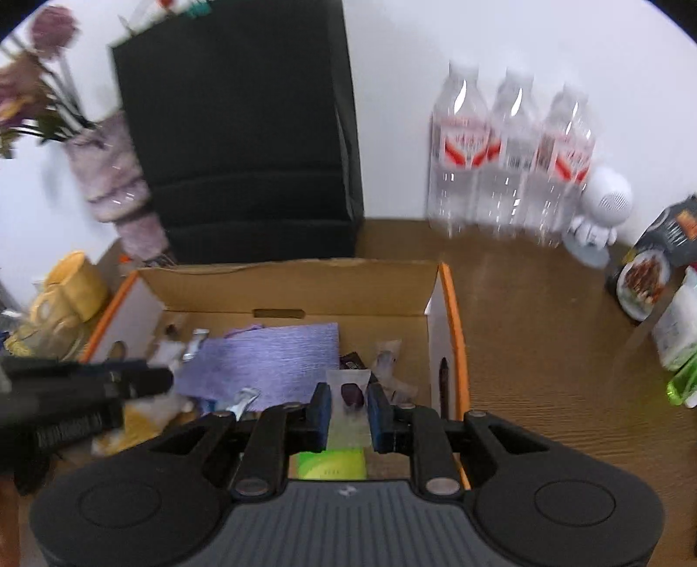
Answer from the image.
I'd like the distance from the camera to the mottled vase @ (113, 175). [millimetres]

It's roughly 315mm from the lens.

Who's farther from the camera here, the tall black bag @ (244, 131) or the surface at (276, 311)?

That's the surface at (276, 311).

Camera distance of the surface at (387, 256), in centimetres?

I'd say 39.5cm.

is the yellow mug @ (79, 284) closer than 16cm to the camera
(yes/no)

No

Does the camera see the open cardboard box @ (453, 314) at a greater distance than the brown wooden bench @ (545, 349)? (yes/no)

No

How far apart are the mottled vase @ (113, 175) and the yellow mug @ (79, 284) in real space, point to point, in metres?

0.160m

